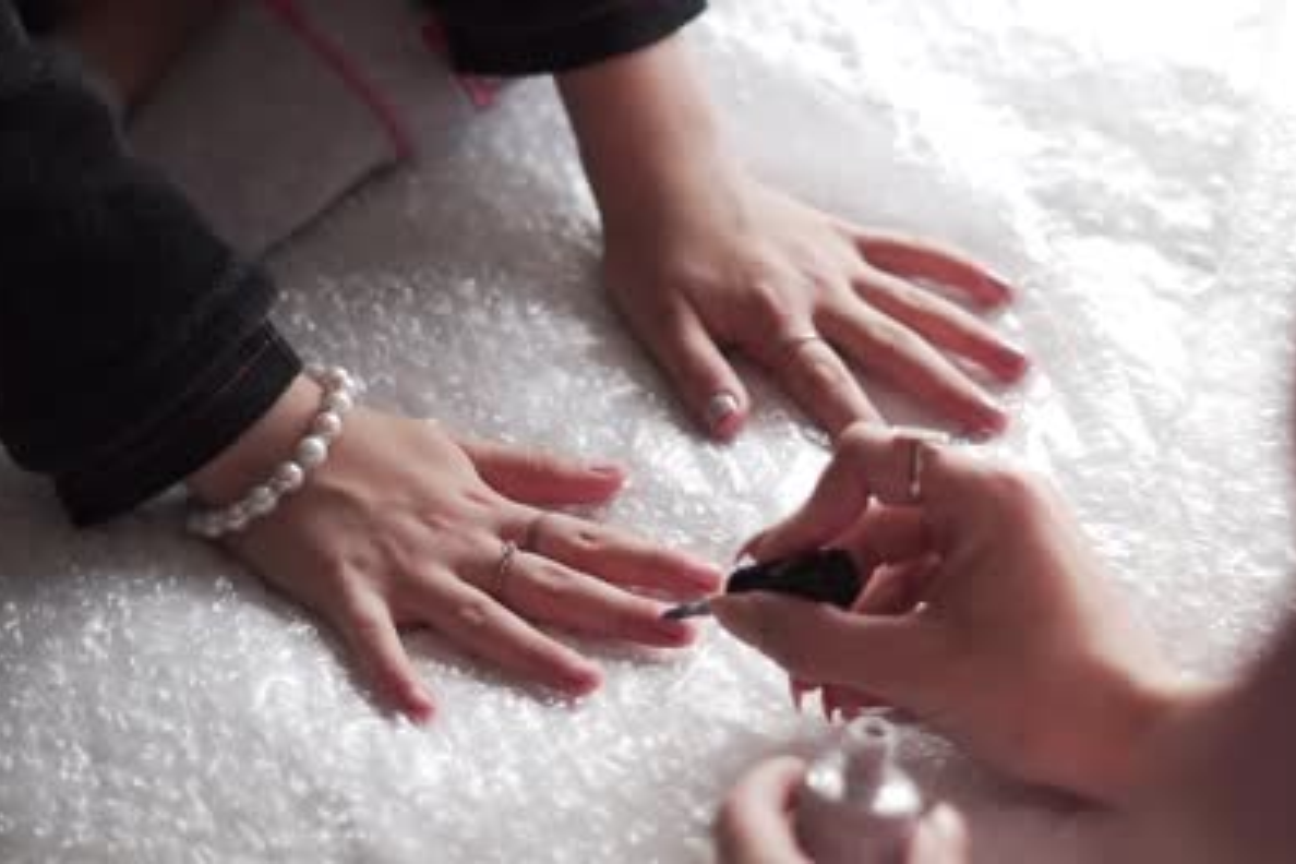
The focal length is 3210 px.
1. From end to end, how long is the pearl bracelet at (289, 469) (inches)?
2.8
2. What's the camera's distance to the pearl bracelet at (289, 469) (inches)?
41.5
